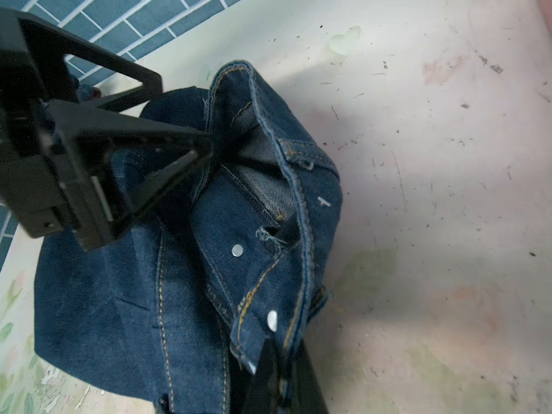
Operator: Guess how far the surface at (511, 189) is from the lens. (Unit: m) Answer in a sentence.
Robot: The distance from the camera to the surface at (511, 189) is 0.147 metres.
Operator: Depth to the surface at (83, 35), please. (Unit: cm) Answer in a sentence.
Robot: The range from the camera to the surface at (83, 35) is 48.4 centimetres.
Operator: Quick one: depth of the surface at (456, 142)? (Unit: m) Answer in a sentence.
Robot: Along the camera's viewing axis, the surface at (456, 142) is 0.170 metres out.
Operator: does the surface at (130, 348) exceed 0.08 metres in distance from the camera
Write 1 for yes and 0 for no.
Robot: 1
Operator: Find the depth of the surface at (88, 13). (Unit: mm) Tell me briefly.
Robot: The depth of the surface at (88, 13) is 443 millimetres.
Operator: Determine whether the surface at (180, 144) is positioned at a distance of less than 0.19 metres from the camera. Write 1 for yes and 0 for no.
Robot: 1
